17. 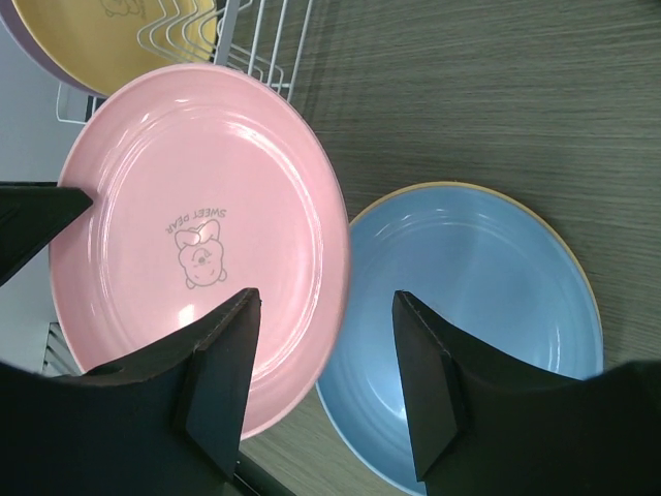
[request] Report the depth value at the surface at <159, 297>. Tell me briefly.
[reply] Depth: 24.1 cm.
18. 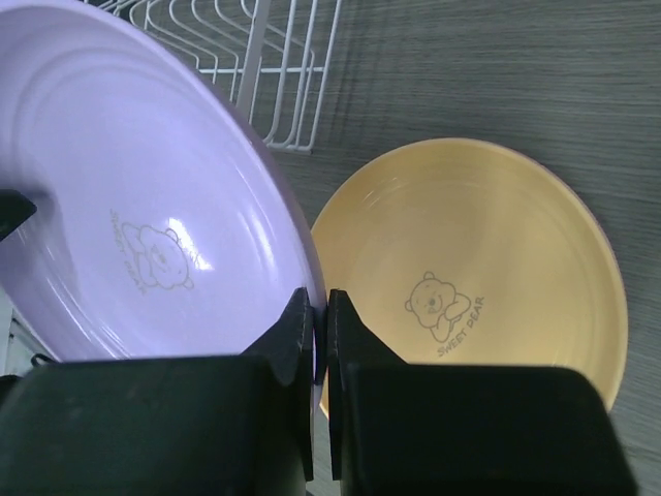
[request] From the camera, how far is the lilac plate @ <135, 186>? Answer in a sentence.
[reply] It's about 17.0 cm away.
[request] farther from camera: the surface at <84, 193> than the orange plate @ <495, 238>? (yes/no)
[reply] no
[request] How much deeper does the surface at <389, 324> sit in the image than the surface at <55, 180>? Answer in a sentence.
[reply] It's 8.2 cm farther away.
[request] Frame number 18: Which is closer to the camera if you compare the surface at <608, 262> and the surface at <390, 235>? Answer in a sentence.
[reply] The surface at <608, 262> is nearer the lens.
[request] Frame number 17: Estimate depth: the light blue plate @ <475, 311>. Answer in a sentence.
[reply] It's roughly 26.8 cm from the lens.
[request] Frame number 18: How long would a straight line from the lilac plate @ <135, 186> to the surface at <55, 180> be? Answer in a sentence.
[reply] The distance is about 5.1 cm.
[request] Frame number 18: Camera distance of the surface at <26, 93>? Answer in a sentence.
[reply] The surface at <26, 93> sits about 16.4 cm away.
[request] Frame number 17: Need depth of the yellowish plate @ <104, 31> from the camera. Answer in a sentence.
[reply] The camera is 40.1 cm from the yellowish plate @ <104, 31>.
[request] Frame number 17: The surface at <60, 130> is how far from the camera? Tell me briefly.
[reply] Roughly 68.3 cm from the viewpoint.
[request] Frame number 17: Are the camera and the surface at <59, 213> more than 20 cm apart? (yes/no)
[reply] yes
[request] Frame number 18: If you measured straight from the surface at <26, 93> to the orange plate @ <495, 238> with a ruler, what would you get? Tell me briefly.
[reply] approx 23.7 cm
